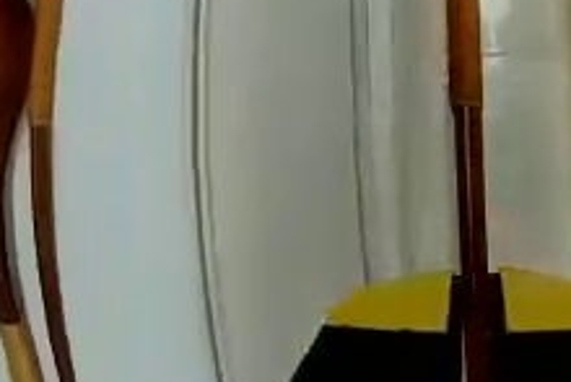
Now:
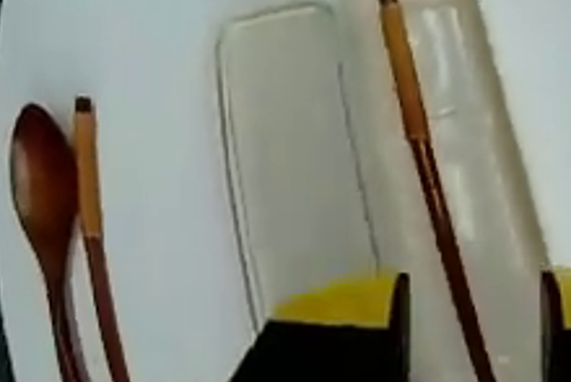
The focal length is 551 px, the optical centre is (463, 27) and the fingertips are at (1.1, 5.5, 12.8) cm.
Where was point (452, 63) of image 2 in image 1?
out of view
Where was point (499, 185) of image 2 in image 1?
[563, 155]
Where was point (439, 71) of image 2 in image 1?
out of view
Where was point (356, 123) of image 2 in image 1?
[363, 43]
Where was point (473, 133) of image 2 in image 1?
[536, 80]
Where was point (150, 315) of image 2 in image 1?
[89, 227]
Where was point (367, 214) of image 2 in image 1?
[358, 155]
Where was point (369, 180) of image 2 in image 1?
[369, 119]
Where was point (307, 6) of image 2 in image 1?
out of view
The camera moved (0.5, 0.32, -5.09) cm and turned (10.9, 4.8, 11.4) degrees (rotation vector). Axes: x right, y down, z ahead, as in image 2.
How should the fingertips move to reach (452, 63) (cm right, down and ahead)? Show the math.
In image 1: out of view, so can't triangulate
Depth: about 20.6 cm
Right of the camera = (x - centre x) * depth / focal length = (452 - 463) * 20.6 / 551 = -0.4 cm
Down from the camera = (y - centre y) * depth / focal length = (63 - 27) * 20.6 / 551 = 1.3 cm
Offset = (right, down, depth) - fingertips = (-0.4, 1.3, 20.6) - (1.1, 5.5, 12.8) = (-1.5, -4.2, 7.8) cm
Between the fingers? no
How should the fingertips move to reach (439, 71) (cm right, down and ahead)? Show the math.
In image 1: out of view, so can't triangulate
Depth: about 20.5 cm
Right of the camera = (x - centre x) * depth / focal length = (439 - 463) * 20.5 / 551 = -0.9 cm
Down from the camera = (y - centre y) * depth / focal length = (71 - 27) * 20.5 / 551 = 1.6 cm
Offset = (right, down, depth) - fingertips = (-0.9, 1.6, 20.5) - (1.1, 5.5, 12.8) = (-2.0, -3.9, 7.7) cm
Between the fingers? no
